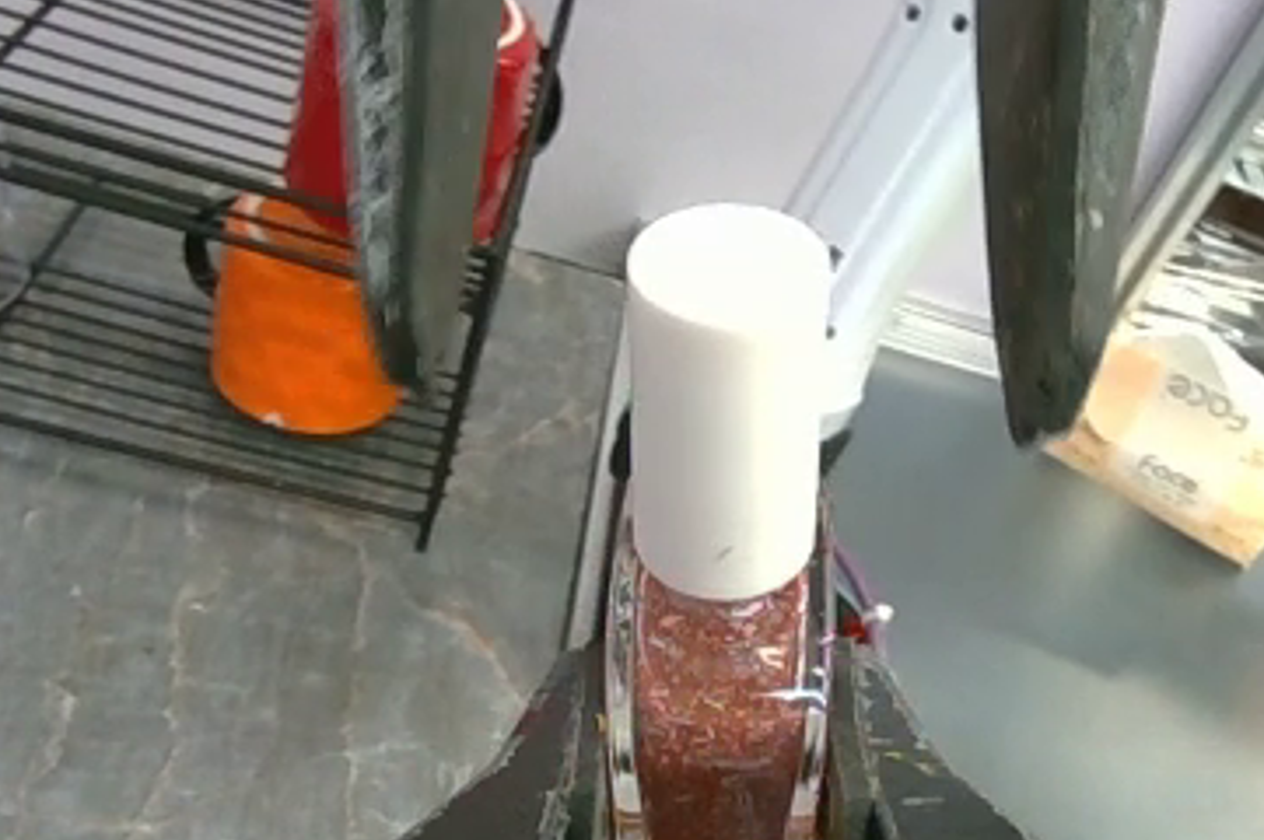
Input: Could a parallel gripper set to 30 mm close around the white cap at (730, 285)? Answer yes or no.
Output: Yes.
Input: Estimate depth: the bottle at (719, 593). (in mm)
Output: ~120 mm.
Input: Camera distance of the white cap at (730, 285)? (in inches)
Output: ~4.1 in.
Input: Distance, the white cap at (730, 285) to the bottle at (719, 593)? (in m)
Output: ~0.029 m.
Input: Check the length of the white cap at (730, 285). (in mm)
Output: ~34 mm.
